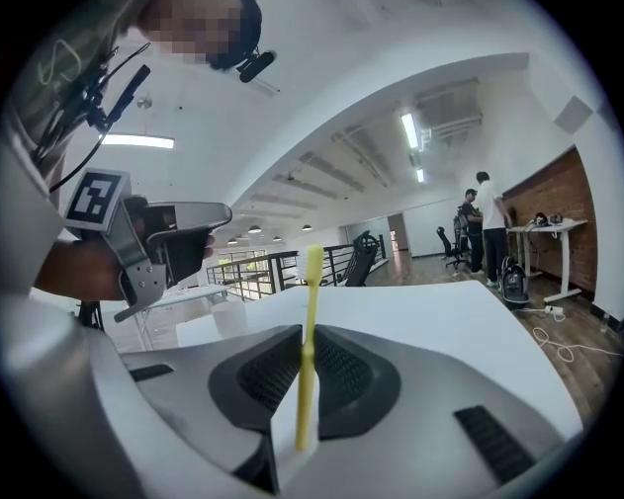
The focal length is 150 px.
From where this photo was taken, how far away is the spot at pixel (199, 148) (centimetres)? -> roughly 215.7cm
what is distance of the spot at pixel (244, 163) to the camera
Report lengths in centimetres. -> roughly 213.6cm
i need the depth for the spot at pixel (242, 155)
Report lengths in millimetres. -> roughly 2182mm
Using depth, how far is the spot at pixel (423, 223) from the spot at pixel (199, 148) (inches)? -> roughly 257.3in
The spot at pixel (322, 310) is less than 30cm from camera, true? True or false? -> false
